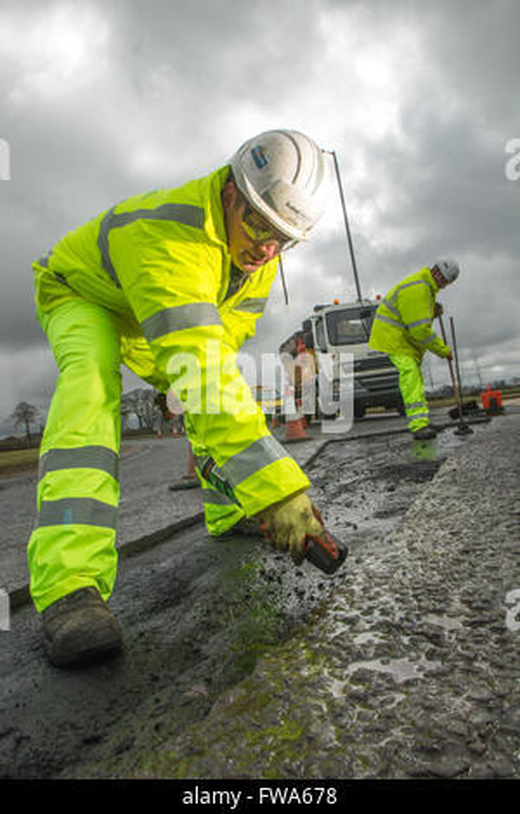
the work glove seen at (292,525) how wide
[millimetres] 118 millimetres.
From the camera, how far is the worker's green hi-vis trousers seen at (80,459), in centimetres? 136.5 centimetres.
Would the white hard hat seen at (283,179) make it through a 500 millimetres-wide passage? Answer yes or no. Yes.
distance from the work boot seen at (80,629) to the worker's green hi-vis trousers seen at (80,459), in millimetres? 391 millimetres.
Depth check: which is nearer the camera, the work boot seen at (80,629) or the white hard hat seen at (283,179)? The work boot.
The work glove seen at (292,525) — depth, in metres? 1.219 metres.
